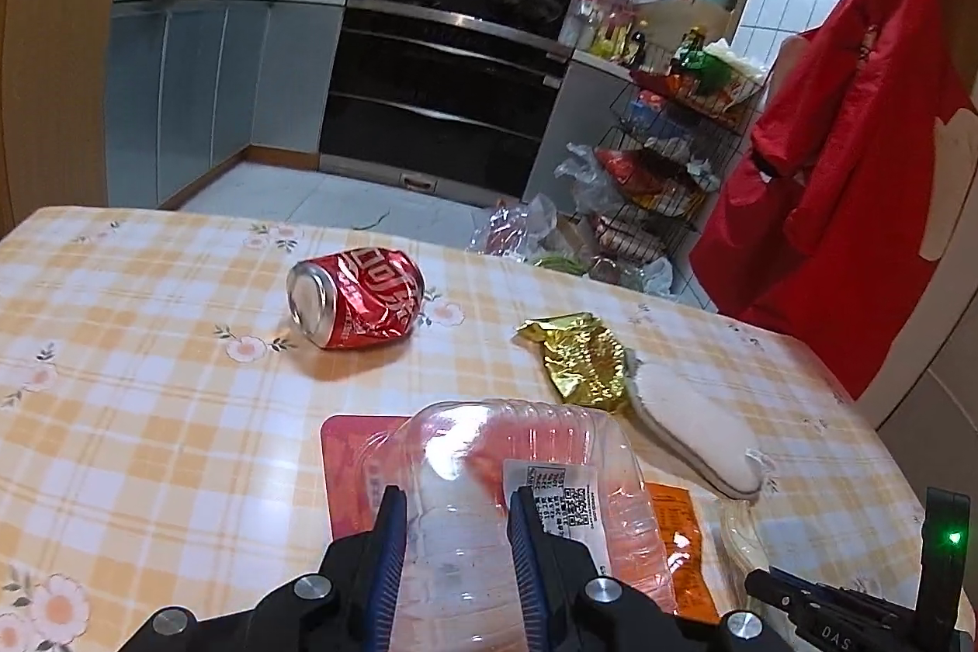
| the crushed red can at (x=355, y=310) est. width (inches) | 4.2 |
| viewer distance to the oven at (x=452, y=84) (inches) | 64.7 |
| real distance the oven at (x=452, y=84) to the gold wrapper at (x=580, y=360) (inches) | 66.8 |
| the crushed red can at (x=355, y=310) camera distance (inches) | 13.1 |
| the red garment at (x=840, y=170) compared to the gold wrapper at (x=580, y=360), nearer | gold wrapper |
